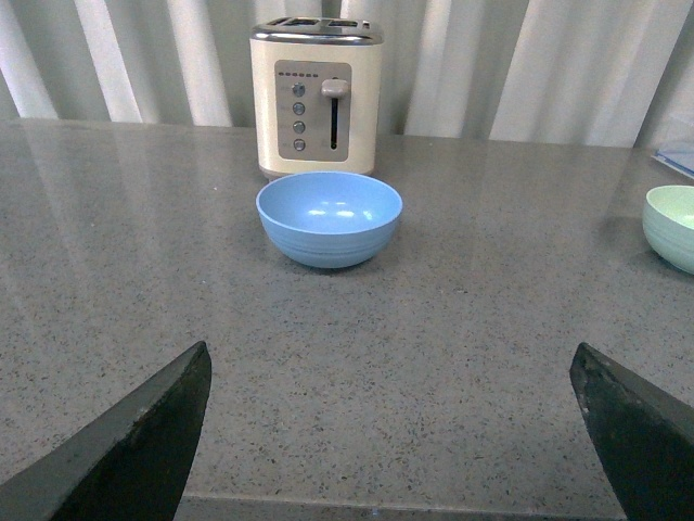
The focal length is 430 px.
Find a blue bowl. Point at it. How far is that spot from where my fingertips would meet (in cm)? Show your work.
Where the fingertips would meet: at (384, 358), depth: about 10.2 cm
Blue bowl: at (329, 219), depth: about 45.2 cm
Forward = object depth - fingertip depth = 45.2 - 10.2 = 35.0 cm
Right of the fingertips: about -2.7 cm
Down from the fingertips: about -7.0 cm
Straight-line distance = sqrt(forward^2 + right^2 + down^2) = sqrt(35.0^2 + (-2.7)^2 + (-7.0)^2) = 35.8 cm
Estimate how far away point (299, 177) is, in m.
0.442
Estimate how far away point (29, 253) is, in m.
0.408
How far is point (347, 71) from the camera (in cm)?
46.1
